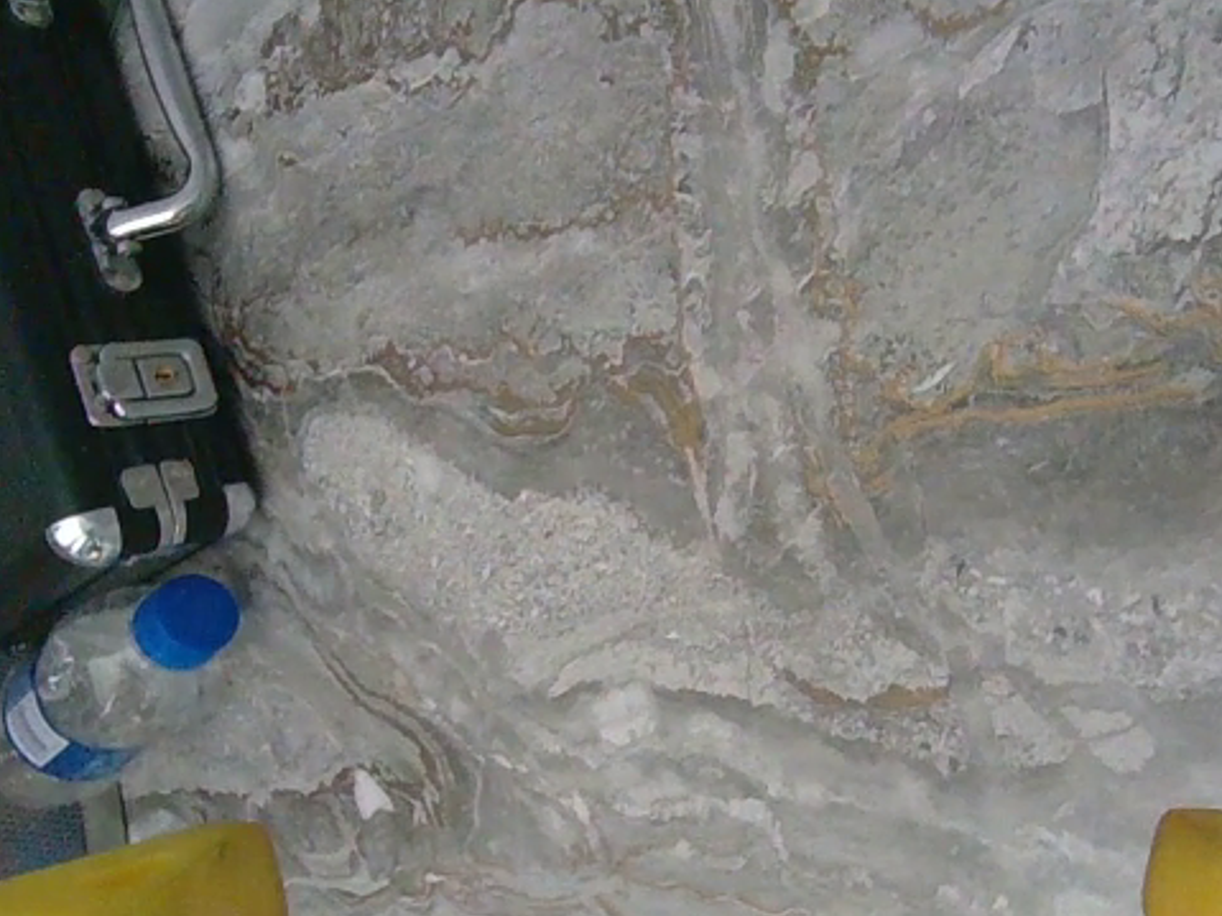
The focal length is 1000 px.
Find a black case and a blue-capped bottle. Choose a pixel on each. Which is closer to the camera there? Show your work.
Black case: pixel (29, 437), depth ≈ 30.4 cm
Blue-capped bottle: pixel (116, 679), depth ≈ 35.2 cm
Depths: 30.4 < 35.2
Answer: black case
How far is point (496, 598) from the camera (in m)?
0.28
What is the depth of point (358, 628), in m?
0.33
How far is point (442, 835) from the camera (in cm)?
32.3
